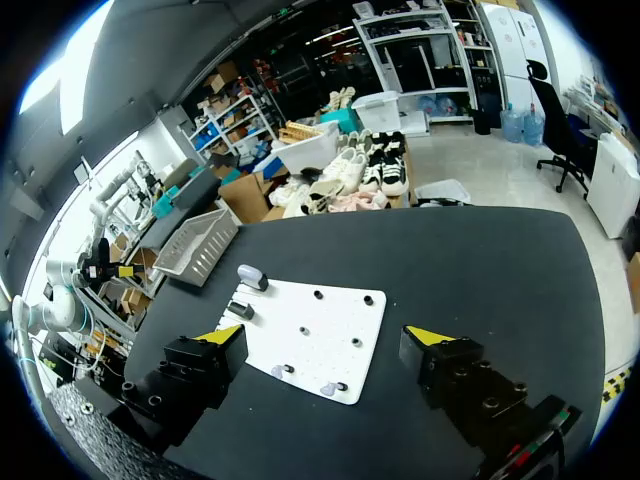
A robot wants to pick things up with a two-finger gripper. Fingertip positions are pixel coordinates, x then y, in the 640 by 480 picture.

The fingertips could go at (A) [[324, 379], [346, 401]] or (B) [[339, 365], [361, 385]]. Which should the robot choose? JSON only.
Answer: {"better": "A", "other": "misses"}

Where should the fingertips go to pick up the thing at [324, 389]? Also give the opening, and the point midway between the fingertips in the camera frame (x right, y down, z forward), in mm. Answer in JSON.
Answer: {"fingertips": [[331, 404], [338, 375]], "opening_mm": 38, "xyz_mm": [12, 164, 210]}

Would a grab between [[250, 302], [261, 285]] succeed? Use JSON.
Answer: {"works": false, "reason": "misses"}

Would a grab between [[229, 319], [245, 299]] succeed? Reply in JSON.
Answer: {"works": true}

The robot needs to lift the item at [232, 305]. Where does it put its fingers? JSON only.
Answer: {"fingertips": [[229, 315], [261, 317]]}

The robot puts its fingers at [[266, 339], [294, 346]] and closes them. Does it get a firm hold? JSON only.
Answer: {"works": false, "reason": "misses"}

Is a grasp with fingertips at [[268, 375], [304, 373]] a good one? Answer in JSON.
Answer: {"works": true}

